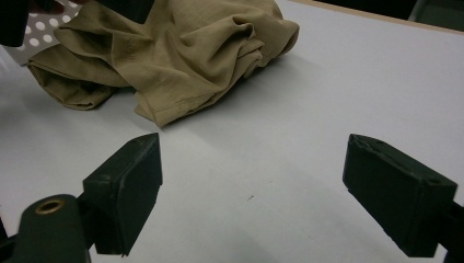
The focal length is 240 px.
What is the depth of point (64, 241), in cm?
4.9
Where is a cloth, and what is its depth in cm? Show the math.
Pixel: (164, 54)
Edges: (29, 63), (266, 63)
Size in pixels = 266 − 29 = 237 px
Real size ≈ 22.1 cm
Distance = focal length × real size ÷ size in pixels = 240 × 22.1 ÷ 237 = 22.4 cm
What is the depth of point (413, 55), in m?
0.292
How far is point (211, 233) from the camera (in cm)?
14.1
